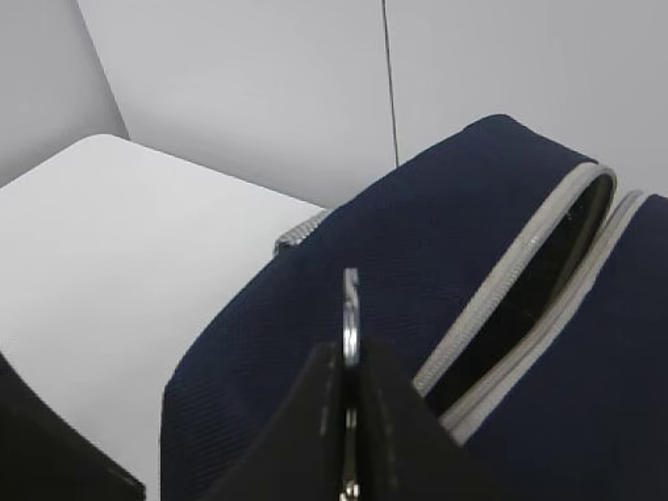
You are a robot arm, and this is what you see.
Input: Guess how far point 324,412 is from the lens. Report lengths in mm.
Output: The camera is 90 millimetres from point 324,412.
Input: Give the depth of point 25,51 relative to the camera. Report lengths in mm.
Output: Roughly 739 millimetres from the viewpoint.
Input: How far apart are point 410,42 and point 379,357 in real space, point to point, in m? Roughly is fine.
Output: Roughly 0.42 metres in a straight line.
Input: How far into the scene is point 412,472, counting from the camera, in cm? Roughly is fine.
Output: Looks like 8 centimetres.
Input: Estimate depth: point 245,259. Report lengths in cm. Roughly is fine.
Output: 57 centimetres from the camera.
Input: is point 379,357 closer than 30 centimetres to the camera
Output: Yes
